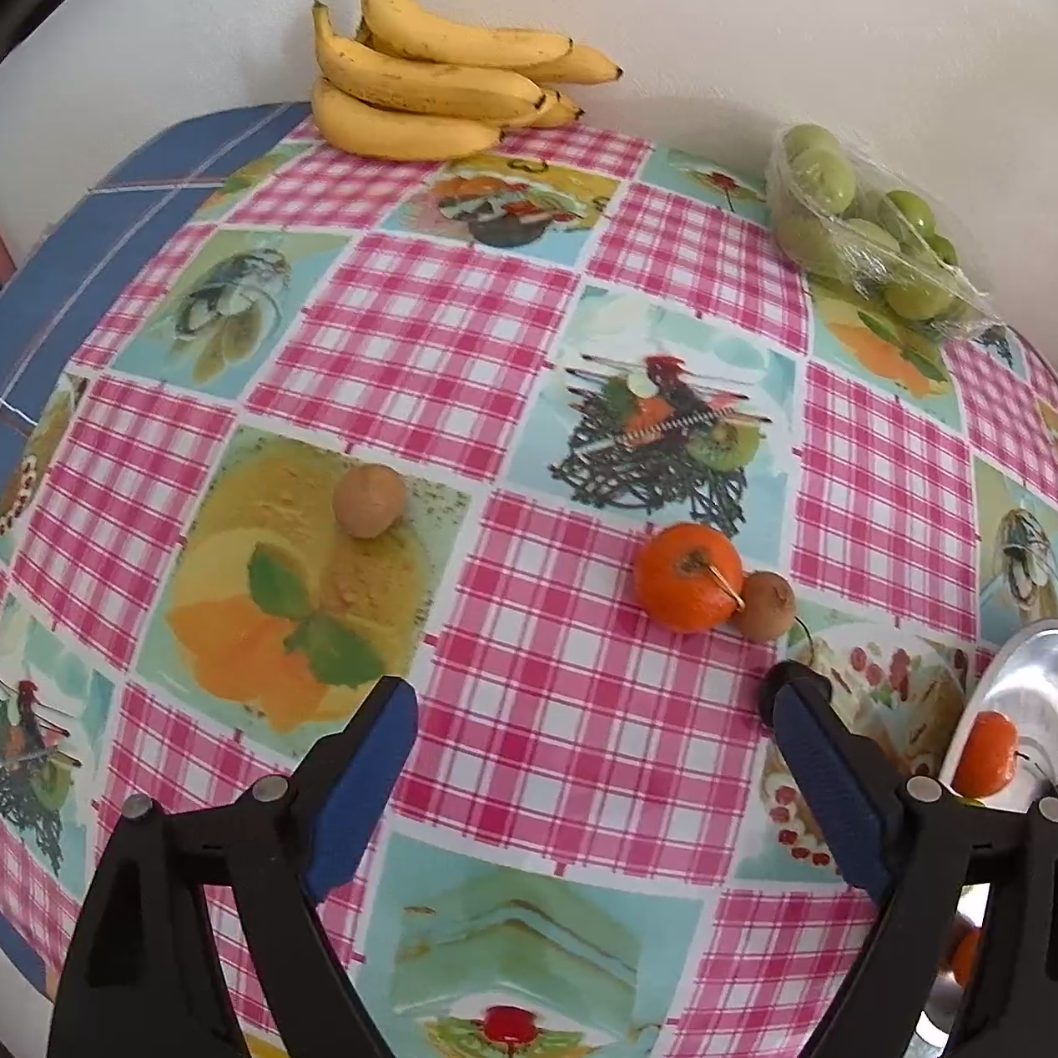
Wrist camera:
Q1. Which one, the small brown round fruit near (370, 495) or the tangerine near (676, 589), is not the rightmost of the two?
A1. the small brown round fruit

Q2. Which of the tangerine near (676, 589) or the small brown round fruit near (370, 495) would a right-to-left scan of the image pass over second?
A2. the small brown round fruit

